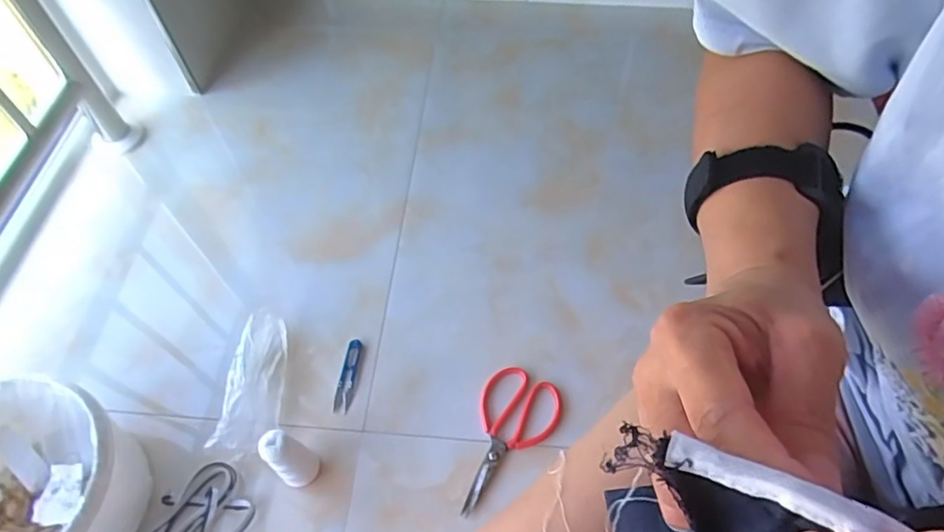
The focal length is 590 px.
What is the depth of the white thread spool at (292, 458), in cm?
67.2
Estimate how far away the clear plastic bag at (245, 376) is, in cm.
76.6
